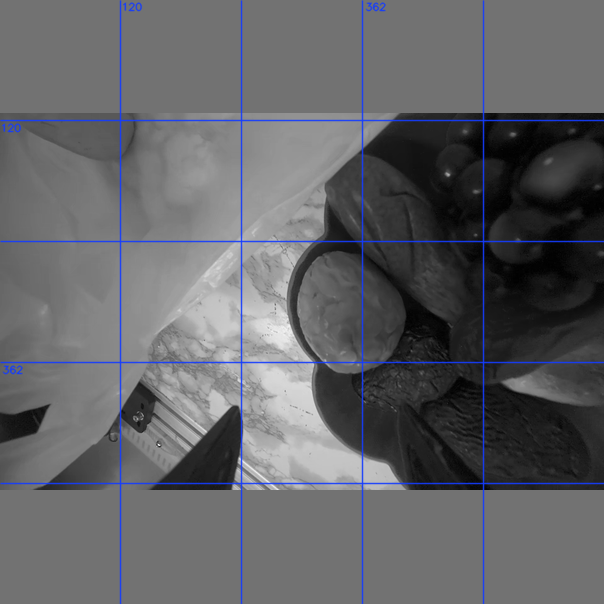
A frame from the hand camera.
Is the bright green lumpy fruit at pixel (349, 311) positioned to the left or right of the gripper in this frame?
right
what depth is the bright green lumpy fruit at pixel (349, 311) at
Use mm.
104
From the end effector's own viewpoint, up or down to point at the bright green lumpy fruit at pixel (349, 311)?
up
